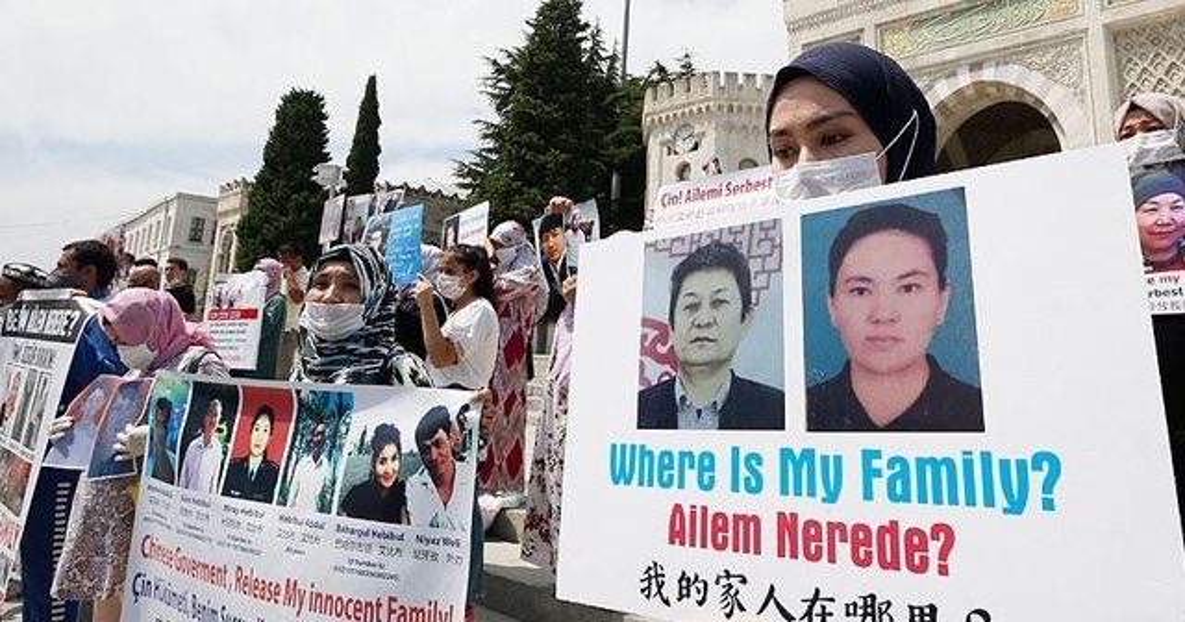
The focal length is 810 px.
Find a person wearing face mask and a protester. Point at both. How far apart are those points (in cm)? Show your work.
Person wearing face mask: at (511, 354), depth: about 429.1 cm
Protester: at (552, 408), depth: about 355.9 cm
Offset in the image plane: about 31.8 cm
Depth offset = 429.1 - 355.9 = 73.2 cm
Straight-line distance = sqrt(offset in the image plane^2 + depth offset^2) = sqrt(31.8^2 + 73.2^2) = 79.8 cm
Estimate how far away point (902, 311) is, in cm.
130.3
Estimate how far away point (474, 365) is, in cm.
323.2
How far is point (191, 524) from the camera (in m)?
2.377
